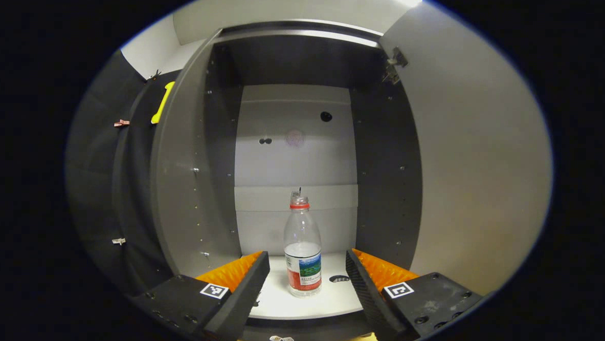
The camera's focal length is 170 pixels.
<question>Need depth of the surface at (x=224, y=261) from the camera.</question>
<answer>Looks like 266 mm.</answer>
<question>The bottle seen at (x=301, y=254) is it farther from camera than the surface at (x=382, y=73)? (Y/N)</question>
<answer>N.</answer>
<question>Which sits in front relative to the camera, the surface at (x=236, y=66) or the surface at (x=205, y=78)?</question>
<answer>Should be the surface at (x=205, y=78).</answer>
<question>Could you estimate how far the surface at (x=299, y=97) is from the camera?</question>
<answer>It's about 447 mm away.</answer>
